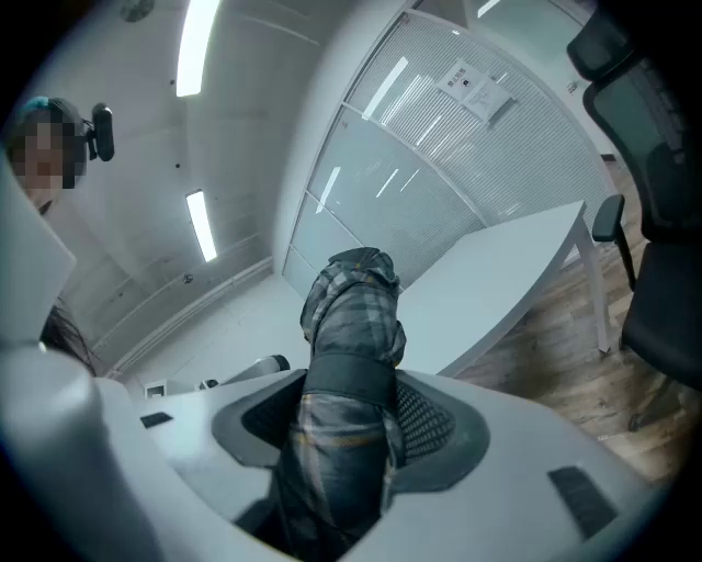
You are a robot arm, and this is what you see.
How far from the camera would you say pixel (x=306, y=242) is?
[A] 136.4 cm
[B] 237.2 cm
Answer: B
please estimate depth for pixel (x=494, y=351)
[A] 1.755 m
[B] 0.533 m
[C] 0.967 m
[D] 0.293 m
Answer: C
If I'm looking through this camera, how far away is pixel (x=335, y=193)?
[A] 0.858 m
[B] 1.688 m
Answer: B
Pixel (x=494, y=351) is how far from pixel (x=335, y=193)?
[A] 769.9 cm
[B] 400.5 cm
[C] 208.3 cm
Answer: C
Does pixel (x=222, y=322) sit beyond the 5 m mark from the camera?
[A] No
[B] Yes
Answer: A
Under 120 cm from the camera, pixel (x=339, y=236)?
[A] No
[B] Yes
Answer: A
